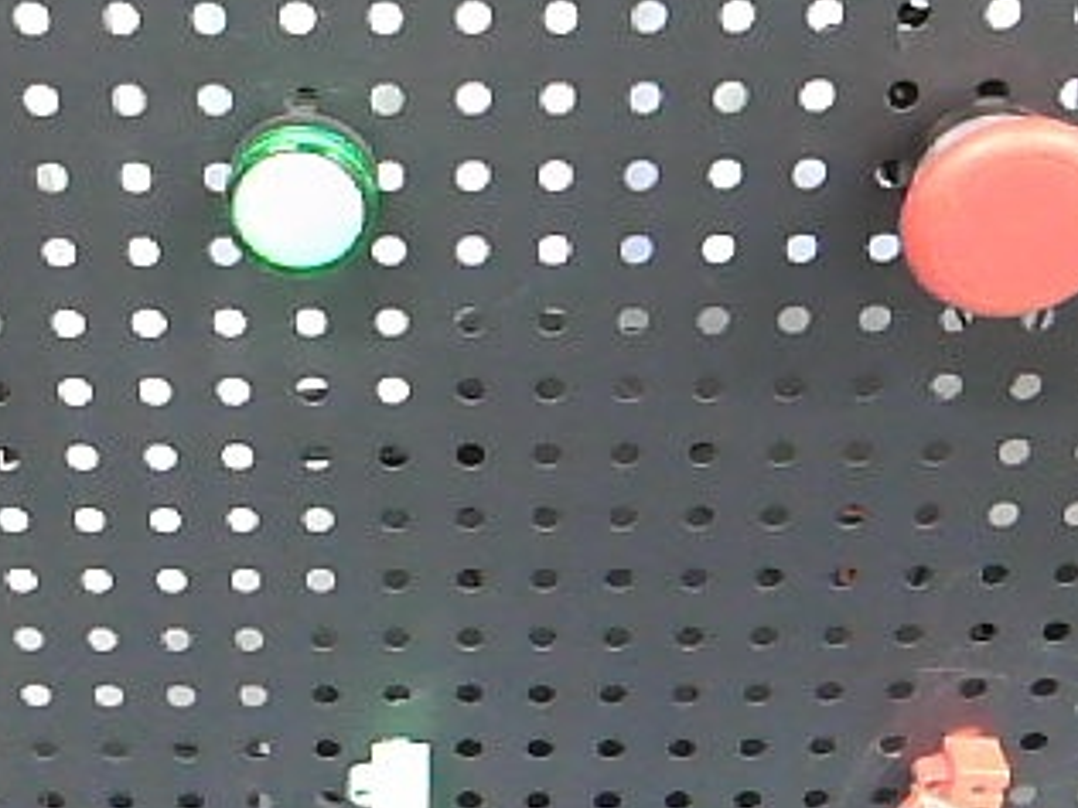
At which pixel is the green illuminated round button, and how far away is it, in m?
(301, 192), 0.302 m
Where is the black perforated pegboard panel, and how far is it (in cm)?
(175, 240), 32.1 cm
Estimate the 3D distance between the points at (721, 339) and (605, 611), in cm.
7.0
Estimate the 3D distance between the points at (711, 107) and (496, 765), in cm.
16.5
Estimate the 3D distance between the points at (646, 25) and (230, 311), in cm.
9.8
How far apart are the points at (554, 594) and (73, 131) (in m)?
0.141
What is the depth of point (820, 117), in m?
0.309
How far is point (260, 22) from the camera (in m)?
0.301
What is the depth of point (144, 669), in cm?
36.7
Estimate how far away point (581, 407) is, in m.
0.338
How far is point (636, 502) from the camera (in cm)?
34.6
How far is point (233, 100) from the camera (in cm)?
30.8
